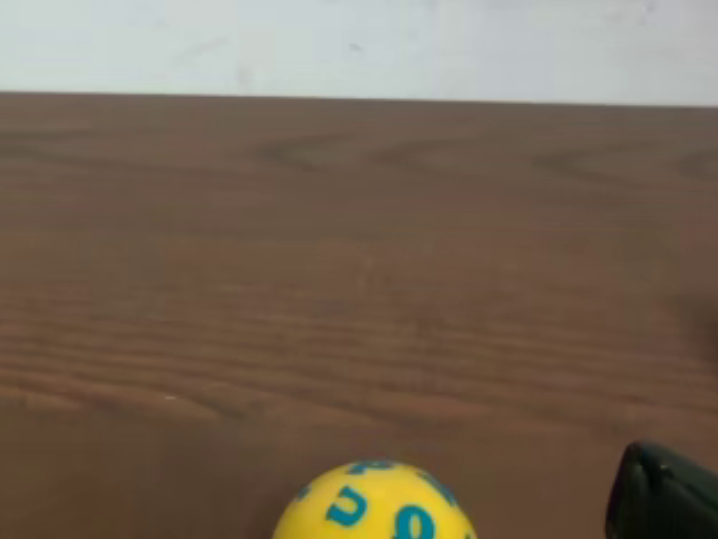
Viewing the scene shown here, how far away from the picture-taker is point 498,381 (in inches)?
14.16

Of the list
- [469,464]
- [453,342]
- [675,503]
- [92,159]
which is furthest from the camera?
[92,159]

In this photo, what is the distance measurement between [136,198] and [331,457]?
23.6cm

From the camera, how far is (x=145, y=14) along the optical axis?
1.824ft

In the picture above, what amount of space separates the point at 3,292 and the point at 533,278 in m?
0.288

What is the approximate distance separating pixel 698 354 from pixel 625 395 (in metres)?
0.054

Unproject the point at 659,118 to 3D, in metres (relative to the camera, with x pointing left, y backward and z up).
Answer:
(-0.228, -0.608, 0.118)

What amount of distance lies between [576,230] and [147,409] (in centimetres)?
28.0

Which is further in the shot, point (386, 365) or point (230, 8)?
point (230, 8)

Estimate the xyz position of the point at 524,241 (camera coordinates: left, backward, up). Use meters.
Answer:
(-0.094, -0.456, 0.017)

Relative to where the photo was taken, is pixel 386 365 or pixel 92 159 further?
pixel 92 159

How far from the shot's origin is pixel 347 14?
564mm

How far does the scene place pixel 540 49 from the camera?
590 millimetres

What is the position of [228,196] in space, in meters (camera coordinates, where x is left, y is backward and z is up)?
(0.085, -0.474, 0.048)

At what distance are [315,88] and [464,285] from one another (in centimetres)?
25.7

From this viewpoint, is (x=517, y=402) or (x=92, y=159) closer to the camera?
(x=517, y=402)

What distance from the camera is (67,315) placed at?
371 mm

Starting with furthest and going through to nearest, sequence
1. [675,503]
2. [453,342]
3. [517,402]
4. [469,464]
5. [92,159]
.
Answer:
[92,159], [453,342], [517,402], [469,464], [675,503]

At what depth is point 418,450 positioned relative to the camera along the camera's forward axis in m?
0.324

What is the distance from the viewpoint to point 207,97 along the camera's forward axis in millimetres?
595

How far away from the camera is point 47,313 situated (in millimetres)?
369

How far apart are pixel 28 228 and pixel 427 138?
0.950 ft

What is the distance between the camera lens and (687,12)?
0.578 meters
